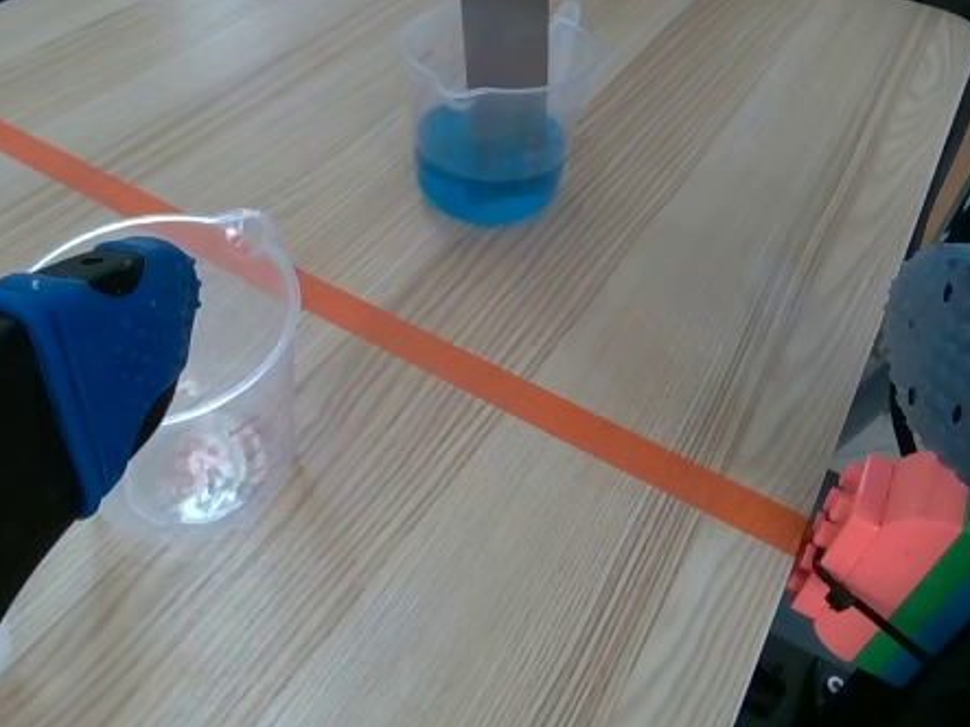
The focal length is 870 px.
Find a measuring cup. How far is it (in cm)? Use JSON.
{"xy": [489, 145], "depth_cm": 40.6}
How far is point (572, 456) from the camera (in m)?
0.341
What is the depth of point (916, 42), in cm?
64.1
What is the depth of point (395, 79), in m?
0.550
